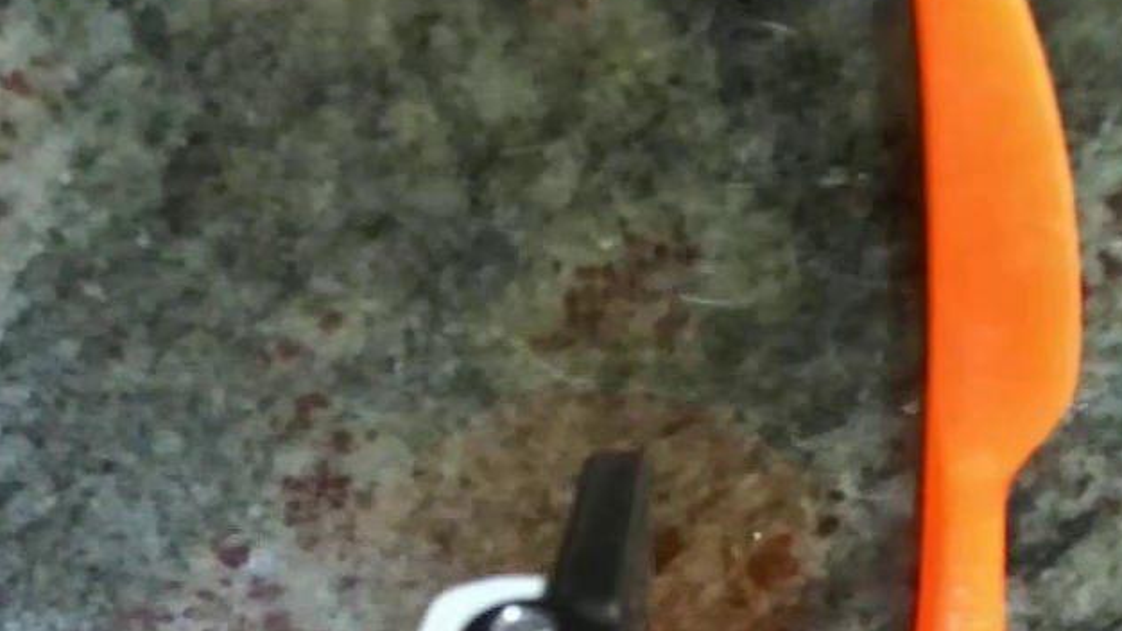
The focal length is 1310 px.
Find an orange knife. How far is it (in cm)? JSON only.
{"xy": [995, 198], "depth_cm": 18.1}
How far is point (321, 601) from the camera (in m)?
0.194
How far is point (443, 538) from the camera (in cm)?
19.3
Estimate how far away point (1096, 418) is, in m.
0.199
